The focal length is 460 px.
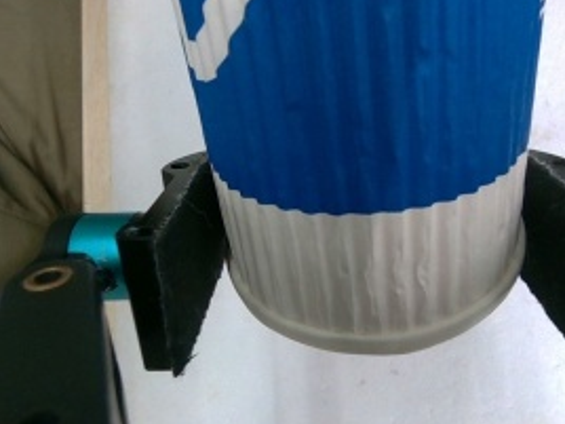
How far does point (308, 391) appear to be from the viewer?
18.5cm

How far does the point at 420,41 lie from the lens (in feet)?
0.198

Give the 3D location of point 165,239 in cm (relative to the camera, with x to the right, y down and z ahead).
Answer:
(-2.0, 0.5, 8.2)

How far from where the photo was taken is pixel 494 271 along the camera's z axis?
8.4 cm

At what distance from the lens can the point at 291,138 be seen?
0.232ft

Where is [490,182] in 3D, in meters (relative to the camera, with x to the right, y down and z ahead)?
(0.035, -0.005, 0.074)

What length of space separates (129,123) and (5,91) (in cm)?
16.1

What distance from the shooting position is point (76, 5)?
1.135 ft

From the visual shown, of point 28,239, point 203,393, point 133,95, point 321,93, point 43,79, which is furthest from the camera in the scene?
point 43,79

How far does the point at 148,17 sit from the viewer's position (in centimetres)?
22.9

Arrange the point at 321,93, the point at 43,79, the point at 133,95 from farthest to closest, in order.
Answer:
the point at 43,79
the point at 133,95
the point at 321,93

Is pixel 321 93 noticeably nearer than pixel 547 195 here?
Yes

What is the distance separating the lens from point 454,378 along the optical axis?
0.186 meters

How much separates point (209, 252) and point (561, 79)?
0.217 metres

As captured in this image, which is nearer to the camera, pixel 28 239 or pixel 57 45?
pixel 28 239

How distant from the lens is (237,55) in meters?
0.069

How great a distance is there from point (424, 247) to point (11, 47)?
0.349 meters

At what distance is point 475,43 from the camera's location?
62mm

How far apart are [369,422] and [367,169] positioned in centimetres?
14.6

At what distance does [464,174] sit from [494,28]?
0.022 m

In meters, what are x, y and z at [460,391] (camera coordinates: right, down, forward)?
(0.074, 0.075, 0.185)

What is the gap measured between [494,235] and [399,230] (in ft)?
0.068

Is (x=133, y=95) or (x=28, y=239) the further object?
(x=28, y=239)
